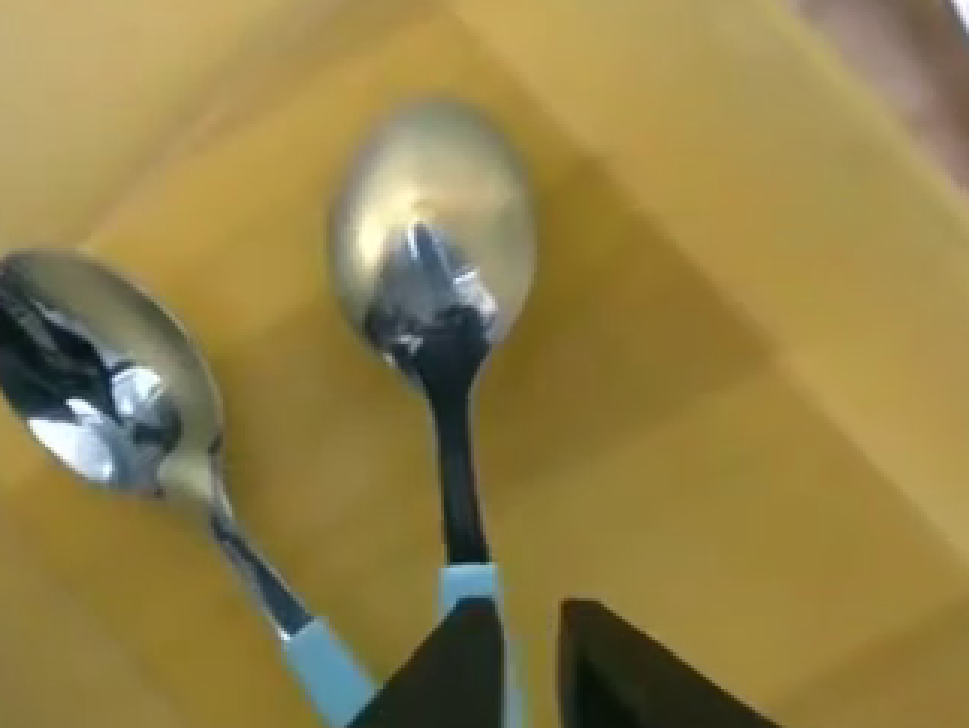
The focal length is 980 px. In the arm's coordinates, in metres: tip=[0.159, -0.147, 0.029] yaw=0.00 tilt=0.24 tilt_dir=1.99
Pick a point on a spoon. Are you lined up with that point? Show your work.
Spoon: pixel (107, 382)
Spot straight below the gripper: (534, 559)
Gap right in the picture ≈ -0.058 m
Gap up in the picture ≈ 0.027 m
Picture right, in the arm's axes = (cos(yaw), sin(yaw)) = (cos(0.00), sin(0.00)) = (1.000, 0.000)
Picture up, in the arm's axes = (-sin(yaw), cos(yaw)) = (0.000, 1.000)
Move = gap right × picture right + gap up × picture up = -0.058 × (1.000, 0.000) + 0.027 × (0.000, 1.000) = (-0.058, 0.027) m
Goal = tip + move = (0.159, -0.147) + (-0.058, 0.027) = (0.101, -0.120) m
Length of the move = √((-0.058)² + 0.027²) = 0.064 m
Lined up (within 0.02 m)? 0.064 ≥ 0.02, so no
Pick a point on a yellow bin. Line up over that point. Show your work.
Yellow bin: pixel (831, 457)
Spot straight below the gripper: (534, 559)
Gap right in the picture ≈ 0.043 m
Gap up in the picture ≈ 0.016 m
Picture right, in the arm's axes = (cos(yaw), sin(yaw)) = (cos(0.00), sin(0.00)) = (1.000, 0.000)
Picture up, in the arm's axes = (-sin(yaw), cos(yaw)) = (0.000, 1.000)
Move = gap right × picture right + gap up × picture up = 0.043 × (1.000, 0.000) + 0.016 × (0.000, 1.000) = (0.043, 0.016) m
Goal = tip + move = (0.159, -0.147) + (0.043, 0.016) = (0.202, -0.131) m
Length of the move = √(0.043² + 0.016²) = 0.046 m
Lined up before the move (within 0.02 m)? 0.046 ≥ 0.02, so no
